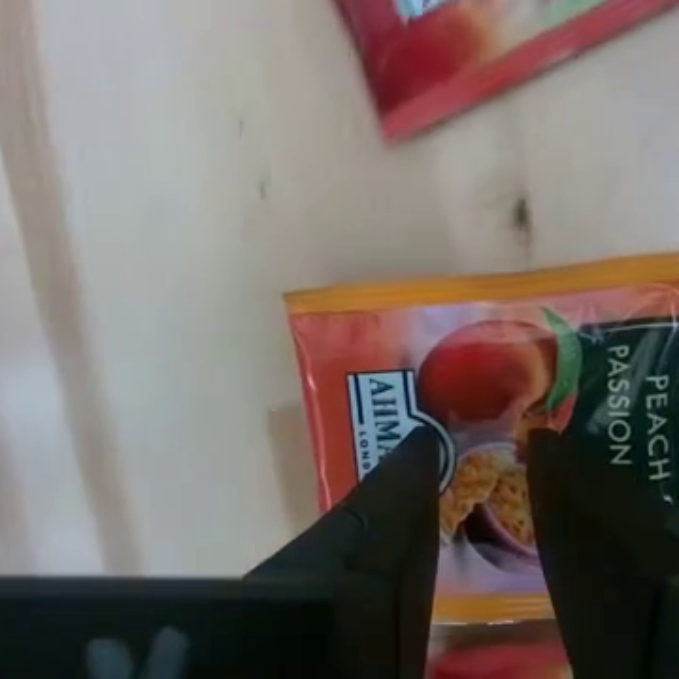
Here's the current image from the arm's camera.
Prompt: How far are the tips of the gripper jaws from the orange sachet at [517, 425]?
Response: 0.9 centimetres.

